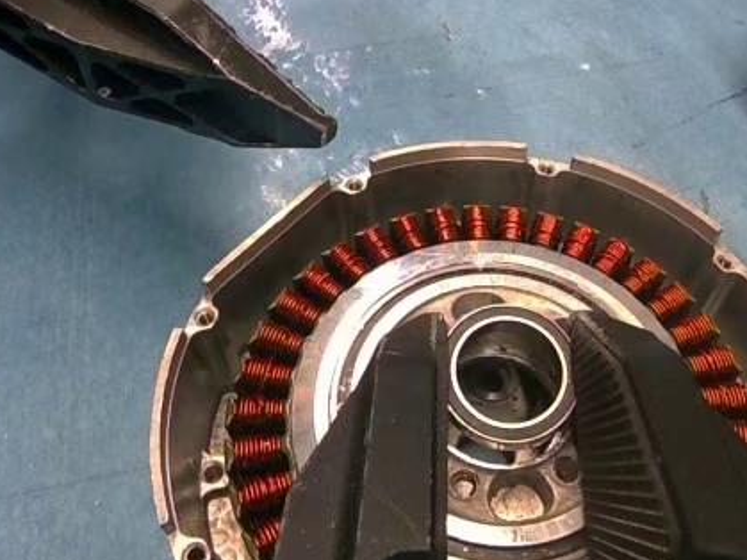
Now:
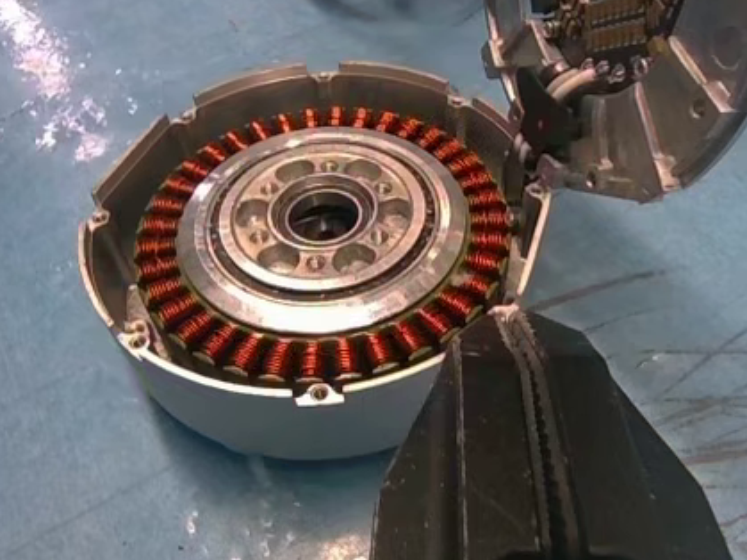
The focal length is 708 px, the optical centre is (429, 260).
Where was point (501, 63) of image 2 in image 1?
out of view
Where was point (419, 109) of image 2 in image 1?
[666, 251]
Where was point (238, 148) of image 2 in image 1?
[410, 246]
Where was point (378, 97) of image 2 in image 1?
[613, 216]
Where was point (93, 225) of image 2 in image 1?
[193, 328]
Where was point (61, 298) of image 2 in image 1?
[150, 355]
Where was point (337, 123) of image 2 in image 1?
[547, 243]
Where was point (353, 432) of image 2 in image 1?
out of view
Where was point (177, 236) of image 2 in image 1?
[299, 360]
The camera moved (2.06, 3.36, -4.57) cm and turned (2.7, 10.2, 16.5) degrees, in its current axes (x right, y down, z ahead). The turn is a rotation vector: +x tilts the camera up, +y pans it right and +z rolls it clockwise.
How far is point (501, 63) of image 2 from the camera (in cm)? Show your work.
Match in image 1: out of view, so can't triangulate
Estimated depth ≈ 16.2 cm
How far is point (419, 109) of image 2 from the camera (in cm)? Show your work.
Match in image 1: (666, 251)
Lens distortion: small
Without the rotation = (666, 251) rotated by (-2.7, -10.2, -16.5) degrees = (527, 237)
Disparity in y = 237 − 109 = 128 px
Pixels from centre = 237 − 260 = -23 px
Depth = (focal length × move down − pixels from centre × move ahead) ÷ disparity = (708 × 3.36 − (-23) × (-4.57)) ÷ 128 = (2378.88 − 105.11) ÷ 128 = 2273.77 ÷ 128 = 17.8 cm
